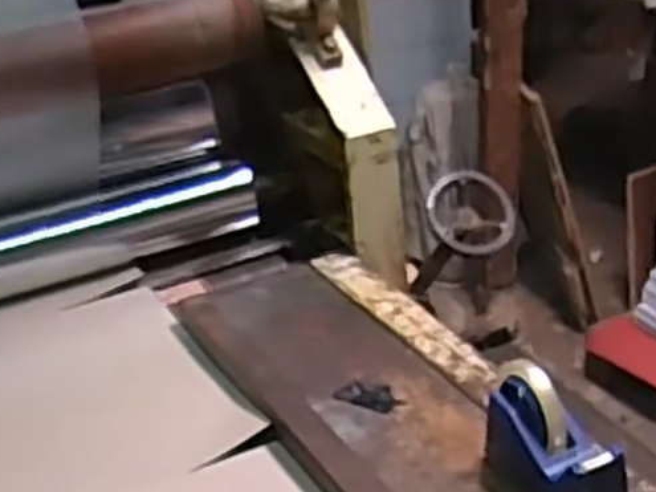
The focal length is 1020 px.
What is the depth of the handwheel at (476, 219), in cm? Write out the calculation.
Edges: (425, 213), (516, 213)
Real size ≈ 12.5 cm
Size in pixels = 516 - 425 = 91 px
Distance = focal length × real size / size in pixels = 1020 × 12.5 / 91 = 140.1 cm
